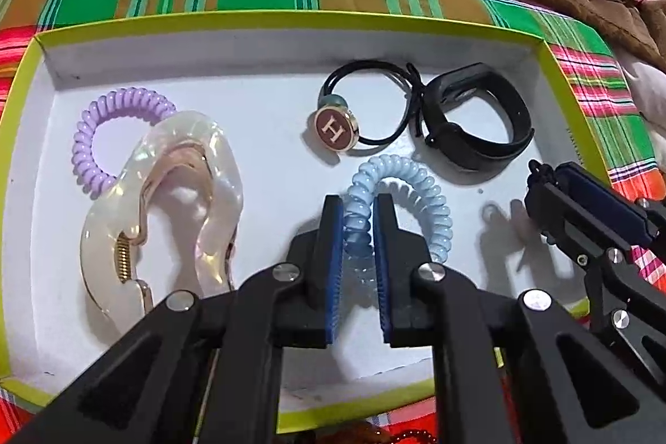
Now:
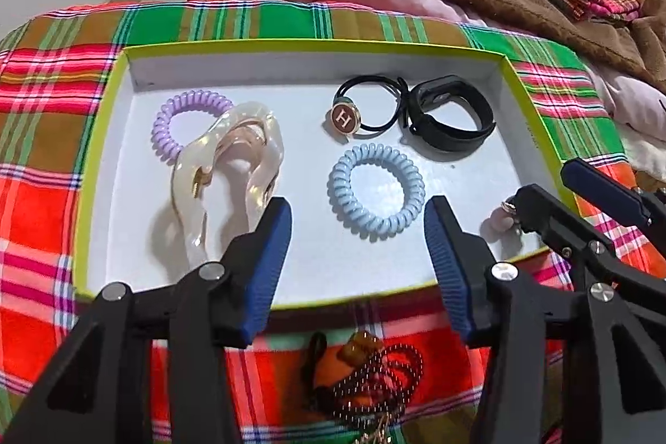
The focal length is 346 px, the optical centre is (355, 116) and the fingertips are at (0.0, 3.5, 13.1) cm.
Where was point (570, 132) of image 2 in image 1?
[605, 134]
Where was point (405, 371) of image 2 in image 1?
out of view
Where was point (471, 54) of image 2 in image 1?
[498, 34]
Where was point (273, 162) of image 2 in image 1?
[229, 210]
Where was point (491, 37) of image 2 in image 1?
[515, 12]
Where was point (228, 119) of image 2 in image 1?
[151, 146]
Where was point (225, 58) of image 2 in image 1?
[170, 39]
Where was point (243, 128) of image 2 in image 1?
[180, 152]
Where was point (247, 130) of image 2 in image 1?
[187, 154]
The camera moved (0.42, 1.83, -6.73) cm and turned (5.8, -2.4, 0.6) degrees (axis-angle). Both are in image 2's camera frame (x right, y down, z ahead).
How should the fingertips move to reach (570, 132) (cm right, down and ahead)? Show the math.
In image 1: (605, 134)
Lens distortion: too large to triangulate
Depth by eye ~ 26.8 cm
Right of the camera ~ 19.4 cm
Down from the camera ~ 1.4 cm
Offset = (right, down, depth) - fingertips = (19.4, 1.4, 26.8) - (0.0, 3.5, 13.1) = (19.4, -2.1, 13.7) cm
Between the fingers? no
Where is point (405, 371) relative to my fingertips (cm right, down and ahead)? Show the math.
In image 1: out of view, so can't triangulate
Depth by eye ~ 13.8 cm
Right of the camera ~ 2.5 cm
Down from the camera ~ 12.9 cm
Offset = (right, down, depth) - fingertips = (2.5, 12.9, 13.8) - (0.0, 3.5, 13.1) = (2.5, 9.4, 0.7) cm
Between the fingers? no
